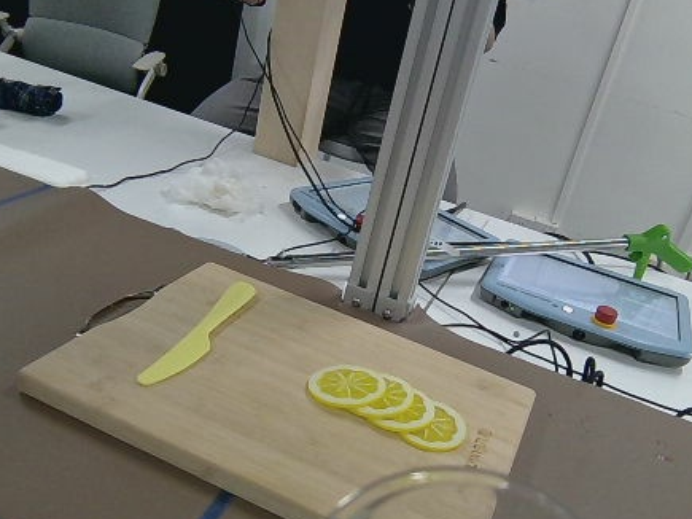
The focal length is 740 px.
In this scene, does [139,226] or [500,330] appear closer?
[139,226]

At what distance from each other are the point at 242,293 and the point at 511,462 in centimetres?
27.5

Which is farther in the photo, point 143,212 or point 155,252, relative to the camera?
point 143,212

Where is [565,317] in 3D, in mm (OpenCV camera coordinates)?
(297, 78, 979)

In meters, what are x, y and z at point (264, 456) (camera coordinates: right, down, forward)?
(-0.053, 0.129, 0.483)

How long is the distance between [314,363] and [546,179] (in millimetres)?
2104

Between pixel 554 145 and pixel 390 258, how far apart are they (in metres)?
1.959

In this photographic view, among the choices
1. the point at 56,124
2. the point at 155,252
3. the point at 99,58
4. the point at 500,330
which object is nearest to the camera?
the point at 155,252

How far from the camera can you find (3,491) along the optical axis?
439 millimetres

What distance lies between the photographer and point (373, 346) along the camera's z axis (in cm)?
63.3

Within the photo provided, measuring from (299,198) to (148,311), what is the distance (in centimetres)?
59.1

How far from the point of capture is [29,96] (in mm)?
1323

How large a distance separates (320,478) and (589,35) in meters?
2.189

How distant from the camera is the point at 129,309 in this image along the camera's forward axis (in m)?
0.641

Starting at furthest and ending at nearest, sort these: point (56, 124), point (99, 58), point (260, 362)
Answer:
point (99, 58) → point (56, 124) → point (260, 362)

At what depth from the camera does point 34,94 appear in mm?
1326

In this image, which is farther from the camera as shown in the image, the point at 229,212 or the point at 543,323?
the point at 229,212

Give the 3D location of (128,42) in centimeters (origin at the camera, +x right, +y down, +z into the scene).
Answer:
(-74.6, -74.5, 259.4)

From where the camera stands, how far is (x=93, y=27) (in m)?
2.601

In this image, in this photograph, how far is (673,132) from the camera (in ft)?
7.669

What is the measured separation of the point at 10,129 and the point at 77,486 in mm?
965

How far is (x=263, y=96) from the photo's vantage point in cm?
137.5

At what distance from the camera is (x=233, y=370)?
0.562 m
